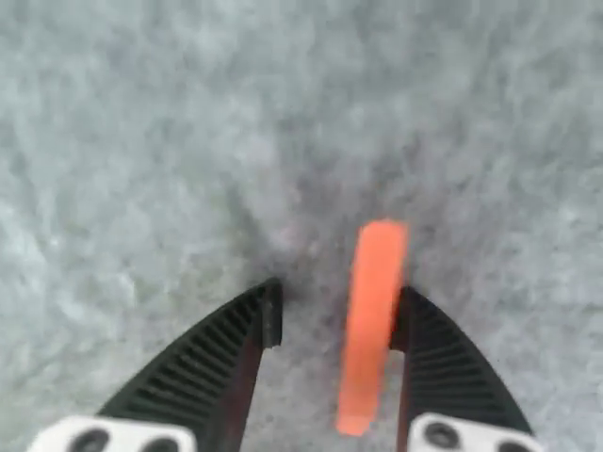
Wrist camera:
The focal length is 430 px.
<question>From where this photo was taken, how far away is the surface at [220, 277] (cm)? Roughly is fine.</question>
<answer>12 cm from the camera.</answer>
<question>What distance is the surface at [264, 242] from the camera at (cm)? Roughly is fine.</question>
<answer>The surface at [264, 242] sits about 11 cm away.</answer>
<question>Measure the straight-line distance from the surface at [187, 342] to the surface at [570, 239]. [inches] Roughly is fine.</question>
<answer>That's roughly 4 in.</answer>
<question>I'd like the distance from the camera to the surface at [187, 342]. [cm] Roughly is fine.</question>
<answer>10 cm, roughly.</answer>
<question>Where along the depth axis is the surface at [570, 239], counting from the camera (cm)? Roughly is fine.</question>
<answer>The camera is 11 cm from the surface at [570, 239].</answer>
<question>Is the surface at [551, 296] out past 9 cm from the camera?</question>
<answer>Yes.</answer>
